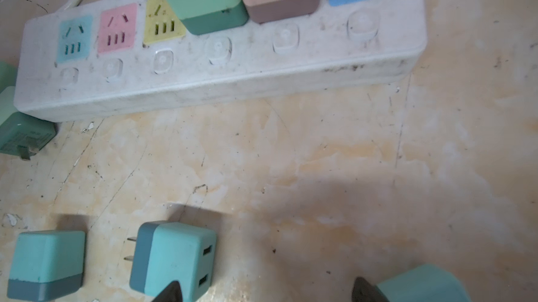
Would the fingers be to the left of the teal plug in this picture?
no
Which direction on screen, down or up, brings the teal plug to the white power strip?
up
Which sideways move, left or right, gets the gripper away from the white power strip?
right
